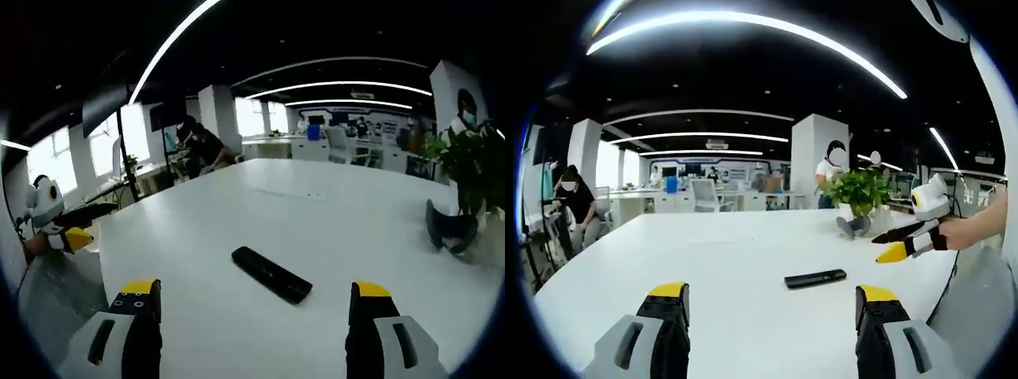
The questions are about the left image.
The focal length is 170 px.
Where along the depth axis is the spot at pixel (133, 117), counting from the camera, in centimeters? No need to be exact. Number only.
250
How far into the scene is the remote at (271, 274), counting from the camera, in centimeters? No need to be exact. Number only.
23
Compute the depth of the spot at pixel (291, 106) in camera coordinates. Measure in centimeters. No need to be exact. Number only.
514
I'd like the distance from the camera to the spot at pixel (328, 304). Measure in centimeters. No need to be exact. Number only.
18
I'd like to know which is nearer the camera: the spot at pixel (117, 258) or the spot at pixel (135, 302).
spot at pixel (135, 302)
